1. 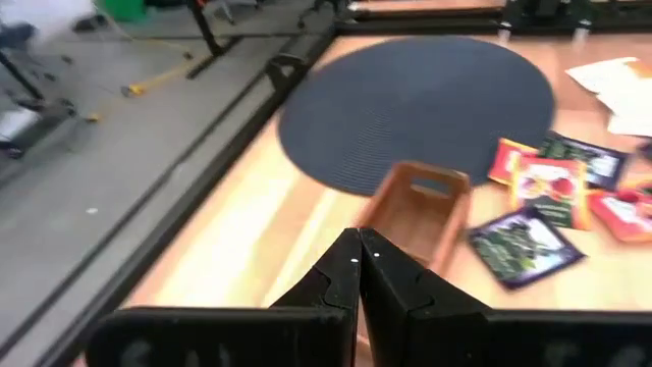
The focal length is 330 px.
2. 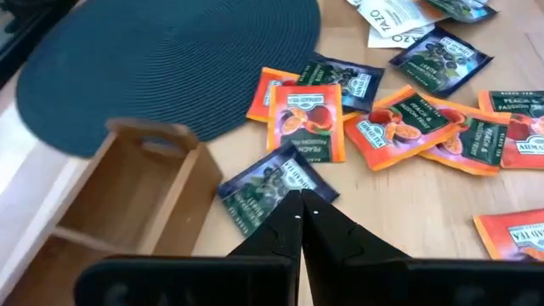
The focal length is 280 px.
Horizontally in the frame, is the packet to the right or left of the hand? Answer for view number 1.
right
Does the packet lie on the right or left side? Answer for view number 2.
right
